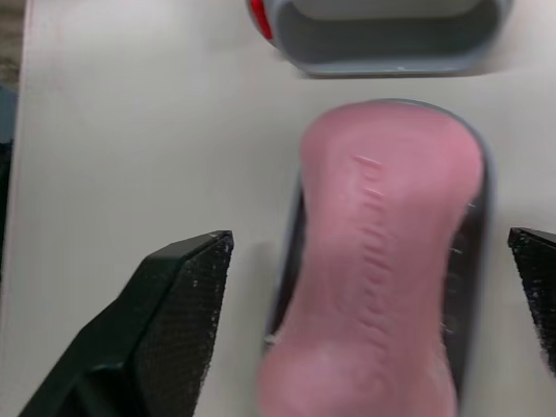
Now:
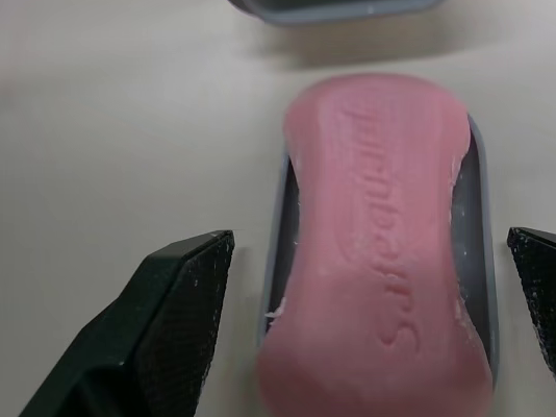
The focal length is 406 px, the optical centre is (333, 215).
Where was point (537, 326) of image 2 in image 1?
on the gripper
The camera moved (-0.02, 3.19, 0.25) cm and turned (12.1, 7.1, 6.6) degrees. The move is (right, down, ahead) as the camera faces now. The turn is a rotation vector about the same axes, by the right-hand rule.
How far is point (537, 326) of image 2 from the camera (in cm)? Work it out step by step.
Same point in image 1: it moves with the camera, so can't triangulate
Depth ≈ 8.8 cm
